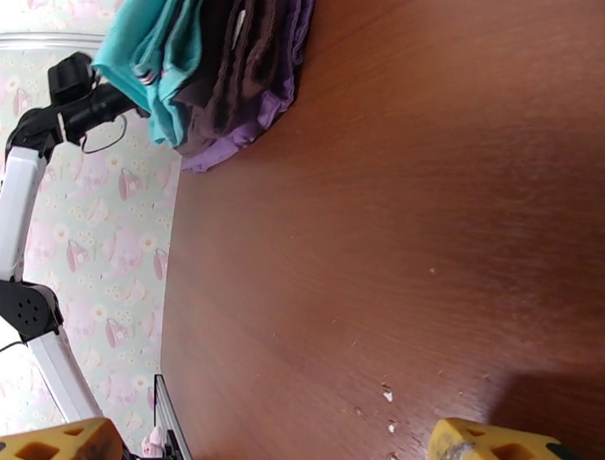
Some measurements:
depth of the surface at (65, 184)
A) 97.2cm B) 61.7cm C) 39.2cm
B
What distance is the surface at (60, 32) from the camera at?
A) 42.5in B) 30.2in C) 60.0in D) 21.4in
D
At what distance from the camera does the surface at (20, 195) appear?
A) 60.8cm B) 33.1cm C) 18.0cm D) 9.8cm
B
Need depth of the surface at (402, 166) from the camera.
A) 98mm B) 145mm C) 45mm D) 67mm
B
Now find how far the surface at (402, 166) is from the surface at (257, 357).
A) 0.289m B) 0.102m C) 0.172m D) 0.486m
C
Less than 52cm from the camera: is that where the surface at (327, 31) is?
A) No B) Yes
B
